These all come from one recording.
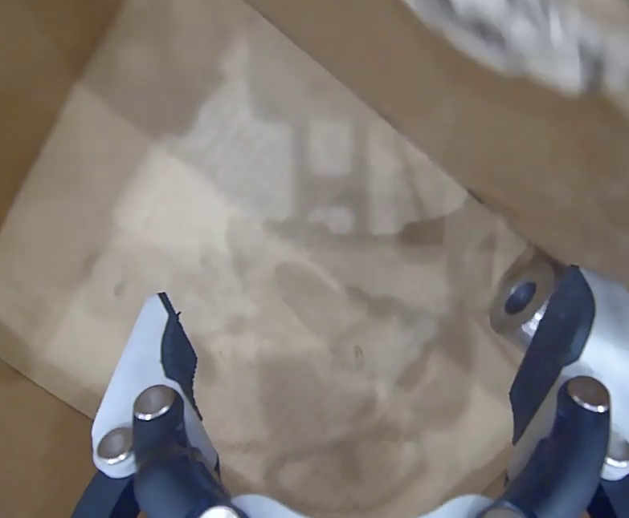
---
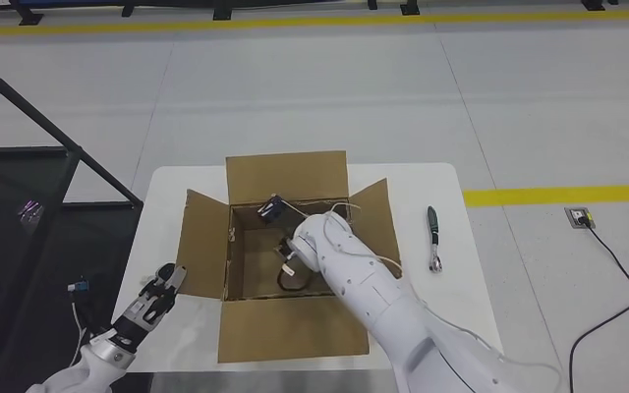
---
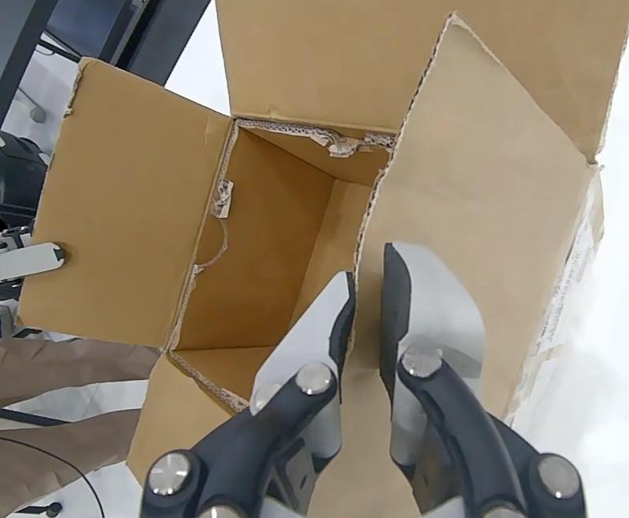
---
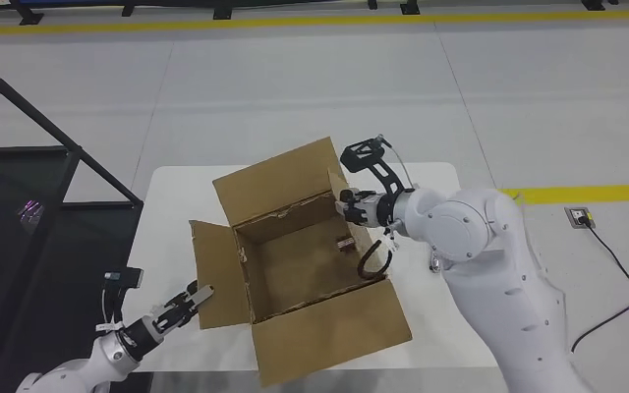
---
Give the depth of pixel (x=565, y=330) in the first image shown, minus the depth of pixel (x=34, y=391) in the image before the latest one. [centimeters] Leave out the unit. -83.0
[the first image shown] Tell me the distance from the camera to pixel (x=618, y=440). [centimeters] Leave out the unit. 6.6
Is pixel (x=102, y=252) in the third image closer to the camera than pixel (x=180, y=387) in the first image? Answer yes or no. No
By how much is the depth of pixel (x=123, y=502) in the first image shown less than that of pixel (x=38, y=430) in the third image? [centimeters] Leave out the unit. 80.1
